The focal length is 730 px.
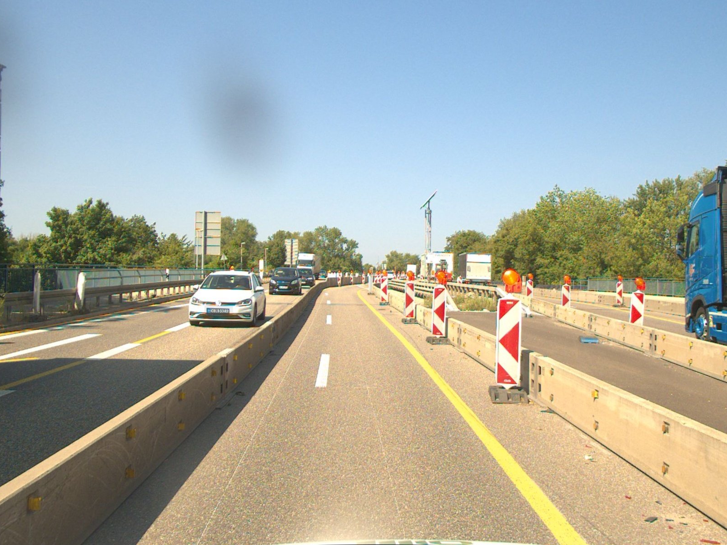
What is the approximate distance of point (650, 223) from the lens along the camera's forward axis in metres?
66.6

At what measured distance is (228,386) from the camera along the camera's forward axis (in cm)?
866

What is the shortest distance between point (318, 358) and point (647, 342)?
719cm

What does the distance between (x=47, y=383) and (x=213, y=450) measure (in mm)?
4605

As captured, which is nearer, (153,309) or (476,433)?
(476,433)

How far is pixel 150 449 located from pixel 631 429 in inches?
151

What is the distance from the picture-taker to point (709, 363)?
469 inches

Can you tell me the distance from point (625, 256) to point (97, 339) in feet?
188

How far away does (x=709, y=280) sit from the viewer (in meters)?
16.5

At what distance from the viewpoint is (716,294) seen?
52.6 ft

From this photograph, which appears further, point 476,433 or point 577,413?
point 577,413

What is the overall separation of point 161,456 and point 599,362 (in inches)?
351

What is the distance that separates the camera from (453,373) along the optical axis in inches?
438

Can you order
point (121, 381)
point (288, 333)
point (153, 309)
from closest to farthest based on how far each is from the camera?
point (121, 381), point (288, 333), point (153, 309)

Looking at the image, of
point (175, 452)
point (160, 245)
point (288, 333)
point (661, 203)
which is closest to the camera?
point (175, 452)

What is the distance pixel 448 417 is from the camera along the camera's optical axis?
765cm

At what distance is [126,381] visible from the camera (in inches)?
394

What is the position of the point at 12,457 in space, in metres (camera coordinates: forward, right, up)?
(6.01, -2.85, -1.43)

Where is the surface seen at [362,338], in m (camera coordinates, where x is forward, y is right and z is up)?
(16.96, -0.02, -1.45)

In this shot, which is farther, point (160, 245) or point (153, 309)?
point (160, 245)

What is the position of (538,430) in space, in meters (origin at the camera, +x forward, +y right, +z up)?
(7.07, 1.69, -1.45)

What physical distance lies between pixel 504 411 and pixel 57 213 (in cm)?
5371

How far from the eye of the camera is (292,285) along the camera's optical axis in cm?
4426
